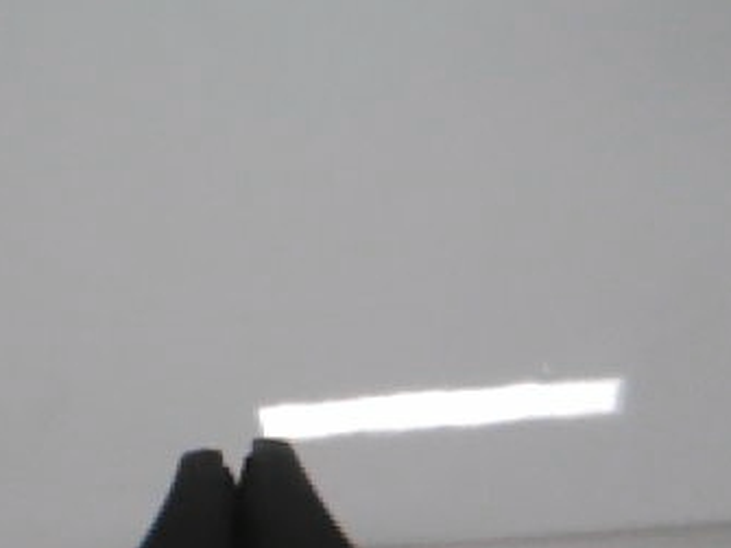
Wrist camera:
<question>Compute the depth of pixel (x=319, y=1) in camera coordinates. [inches] A rough figure will do.</question>
<answer>14 inches</answer>
<question>i need the depth for pixel (x=49, y=479)
[inches] A rough figure will do.</question>
<answer>13 inches</answer>
<question>Tell me the distance from the viewpoint to pixel (x=387, y=167). [inches] A rough figure will do.</question>
<answer>14 inches</answer>
<question>does pixel (x=382, y=118) sit further than 8 inches away from the lens
Reply YES or NO.</question>
<answer>YES</answer>
<question>If I drew a straight line from pixel (x=387, y=167) to pixel (x=49, y=479), how long would it be, in inches? A rough figure will do.</question>
<answer>6 inches</answer>
<question>Please compute the straight-line distance between pixel (x=319, y=1) and pixel (x=138, y=459). [inches] A rough figure will do.</question>
<answer>6 inches</answer>
<question>How far does the camera sit from pixel (x=138, y=459), in inches? A rough figure will do.</question>
<answer>13 inches</answer>
<question>Pixel (x=304, y=254): more than 6 inches from the lens or not? Reply YES or NO.</question>
<answer>YES</answer>
